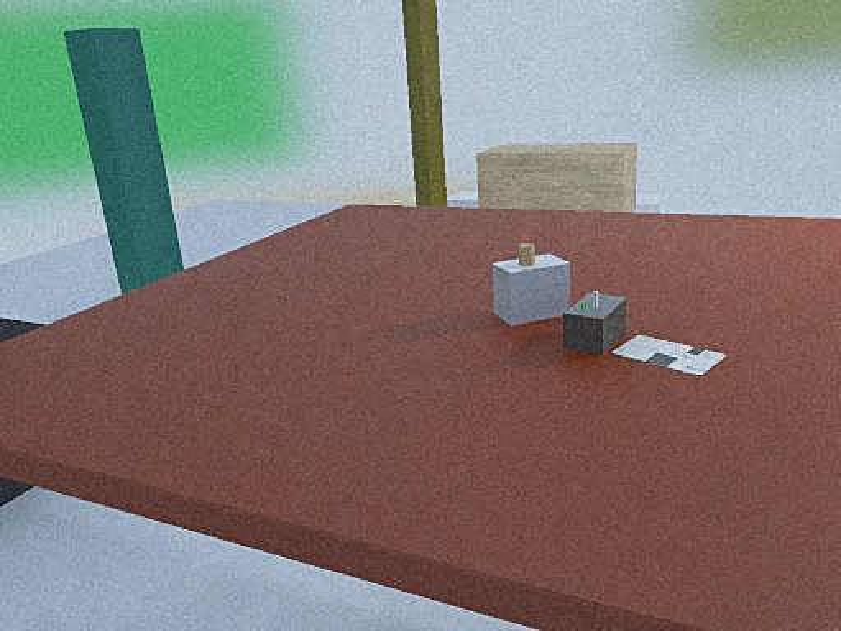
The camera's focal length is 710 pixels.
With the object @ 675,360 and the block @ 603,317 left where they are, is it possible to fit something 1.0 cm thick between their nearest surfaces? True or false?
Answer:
False
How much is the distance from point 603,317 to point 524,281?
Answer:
~11.0 cm
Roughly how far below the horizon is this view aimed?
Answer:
~20°
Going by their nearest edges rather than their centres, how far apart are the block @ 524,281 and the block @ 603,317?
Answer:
~3.9 cm
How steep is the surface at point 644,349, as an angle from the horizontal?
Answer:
~0°
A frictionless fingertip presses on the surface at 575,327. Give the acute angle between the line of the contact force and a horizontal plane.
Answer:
~0°
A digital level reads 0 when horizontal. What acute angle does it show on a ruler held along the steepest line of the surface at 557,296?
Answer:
~90°
